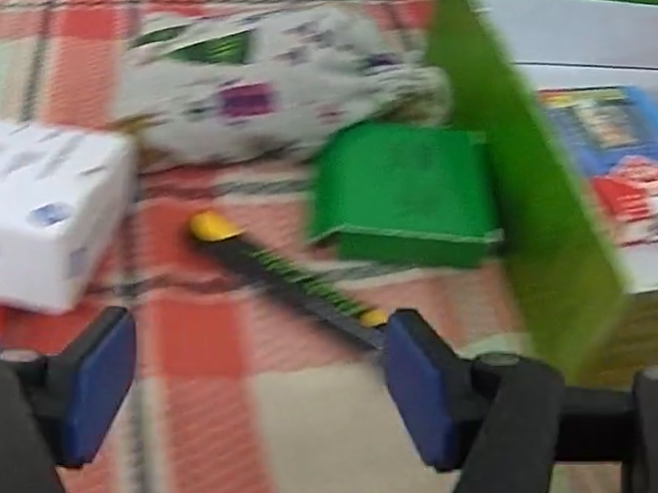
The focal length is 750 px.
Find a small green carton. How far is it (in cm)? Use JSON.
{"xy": [401, 193], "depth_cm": 27.7}
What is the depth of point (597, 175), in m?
0.300
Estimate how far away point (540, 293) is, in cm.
24.5
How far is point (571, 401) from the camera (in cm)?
8.9
